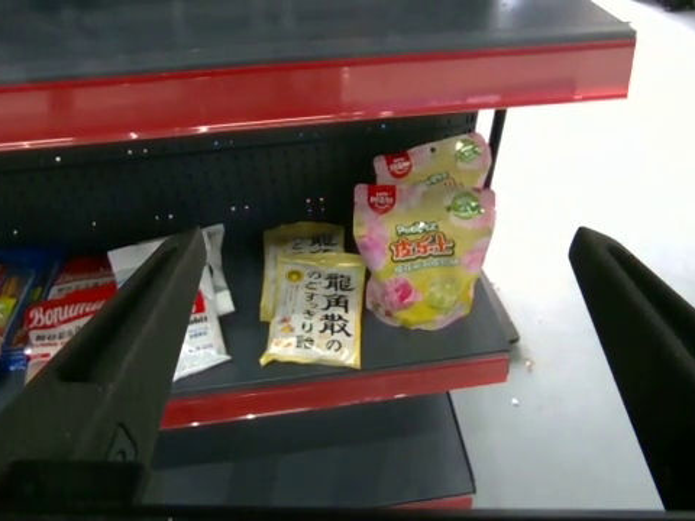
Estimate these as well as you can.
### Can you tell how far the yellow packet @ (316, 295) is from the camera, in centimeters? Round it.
69 centimeters

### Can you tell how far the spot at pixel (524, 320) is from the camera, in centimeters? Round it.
138 centimeters

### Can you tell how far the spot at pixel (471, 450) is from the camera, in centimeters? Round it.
114 centimeters

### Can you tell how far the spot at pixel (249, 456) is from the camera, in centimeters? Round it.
98 centimeters

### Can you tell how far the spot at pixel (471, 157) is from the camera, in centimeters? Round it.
65 centimeters

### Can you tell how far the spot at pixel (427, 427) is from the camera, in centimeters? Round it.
101 centimeters

